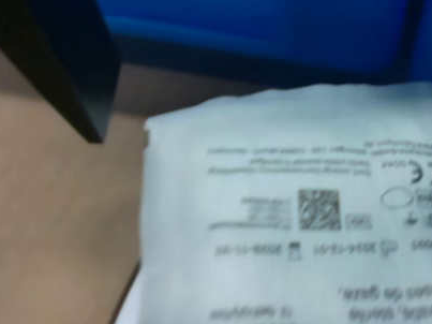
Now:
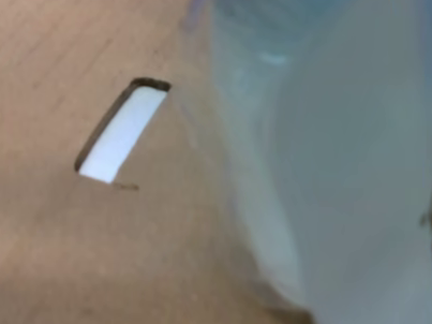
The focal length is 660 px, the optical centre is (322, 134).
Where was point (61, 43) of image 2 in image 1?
[79, 211]
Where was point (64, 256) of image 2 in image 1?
out of view
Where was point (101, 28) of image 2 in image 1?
[113, 191]
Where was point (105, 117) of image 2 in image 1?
[124, 288]
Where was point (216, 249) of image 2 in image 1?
out of view
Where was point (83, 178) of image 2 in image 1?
out of view
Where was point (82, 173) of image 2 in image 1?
out of view
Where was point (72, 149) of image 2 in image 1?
out of view
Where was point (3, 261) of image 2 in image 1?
out of view
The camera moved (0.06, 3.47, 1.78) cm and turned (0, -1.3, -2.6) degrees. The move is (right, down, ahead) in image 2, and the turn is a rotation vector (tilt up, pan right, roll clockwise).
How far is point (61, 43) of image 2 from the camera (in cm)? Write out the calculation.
Match in image 1: (79, 211)
Lens distortion: small
Without the rotation = (79, 211) rotated by (0, 1.3, 2.6) degrees = (93, 200)
Parallax in y = 200 - 43 = 157 px
Pixels from centre = 200 - 134 = 66 px
Depth = (focal length × move down - pixels from centre × move ahead) / parallax = (660 × 3.47 - 66 × 1.78) / 157 = (2290.2 - 117.48) / 157 = 2172.72 / 157 = 13.8 cm
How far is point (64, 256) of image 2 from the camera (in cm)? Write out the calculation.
Match in image 1: out of view, so can't triangulate
Estimated depth ≈ 10.6 cm
